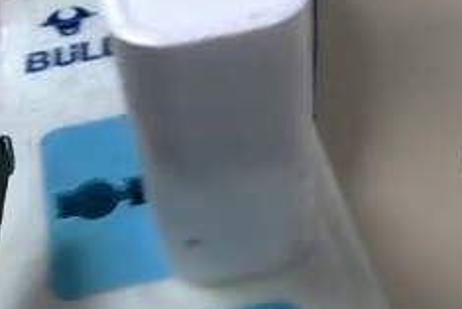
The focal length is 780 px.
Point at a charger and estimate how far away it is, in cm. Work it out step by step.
Pixel: (203, 52)
Edges: (124, 89), (312, 41)
Span in the image = √((312 - 124)² + (89 - 41)²) = 194 px
Real span ≈ 2.3 cm
Distance from the camera = focal length · real span / span in the image = 780 · 2.3 / 194 = 9.2 cm
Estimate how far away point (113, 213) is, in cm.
12.2
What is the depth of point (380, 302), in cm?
10.8
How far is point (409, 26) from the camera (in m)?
0.202
